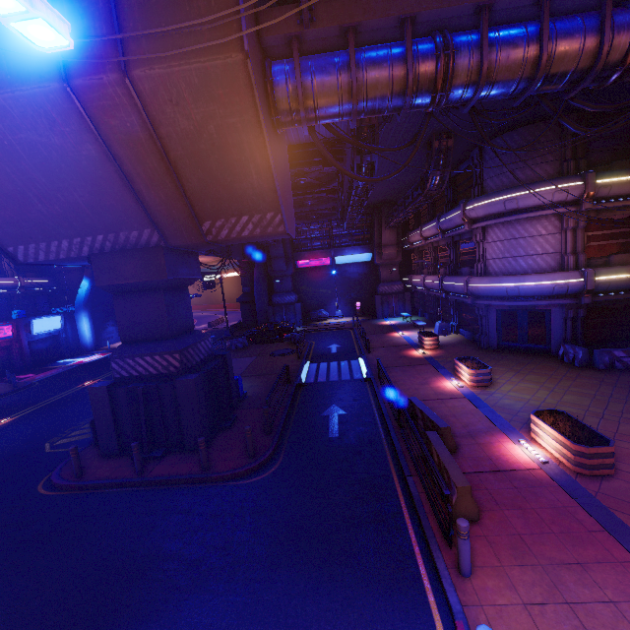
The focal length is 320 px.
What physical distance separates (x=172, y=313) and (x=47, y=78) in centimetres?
740

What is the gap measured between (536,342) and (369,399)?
1111 cm

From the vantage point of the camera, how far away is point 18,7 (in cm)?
180

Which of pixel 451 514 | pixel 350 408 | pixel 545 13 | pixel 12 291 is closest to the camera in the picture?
pixel 451 514

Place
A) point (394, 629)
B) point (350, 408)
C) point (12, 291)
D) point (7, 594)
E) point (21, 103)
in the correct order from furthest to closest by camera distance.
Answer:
point (12, 291)
point (350, 408)
point (21, 103)
point (7, 594)
point (394, 629)

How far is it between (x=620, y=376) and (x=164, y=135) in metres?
19.9

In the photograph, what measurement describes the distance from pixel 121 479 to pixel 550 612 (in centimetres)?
1126

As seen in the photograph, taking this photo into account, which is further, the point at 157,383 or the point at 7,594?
the point at 157,383

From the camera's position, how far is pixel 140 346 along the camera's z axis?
1190 centimetres

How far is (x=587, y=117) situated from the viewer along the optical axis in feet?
51.1

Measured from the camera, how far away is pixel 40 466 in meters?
11.9

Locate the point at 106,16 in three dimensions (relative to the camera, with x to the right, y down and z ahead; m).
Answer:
(-4.66, -6.69, 7.05)

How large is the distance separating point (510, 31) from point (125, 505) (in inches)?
668

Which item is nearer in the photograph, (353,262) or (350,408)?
(350,408)

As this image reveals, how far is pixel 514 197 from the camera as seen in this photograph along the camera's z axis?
16.5 metres

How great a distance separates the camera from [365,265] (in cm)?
3994

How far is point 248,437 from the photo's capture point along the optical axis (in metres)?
10.5

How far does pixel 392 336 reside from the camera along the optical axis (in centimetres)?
2697

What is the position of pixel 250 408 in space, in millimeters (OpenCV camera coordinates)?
(-3034, 4377, 14820)

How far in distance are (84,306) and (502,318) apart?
40.4 m

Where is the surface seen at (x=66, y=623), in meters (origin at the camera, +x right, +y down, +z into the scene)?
(-4.73, 5.88, 6.00)

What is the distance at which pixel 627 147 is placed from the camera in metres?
16.0

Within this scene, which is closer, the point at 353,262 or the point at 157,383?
the point at 157,383
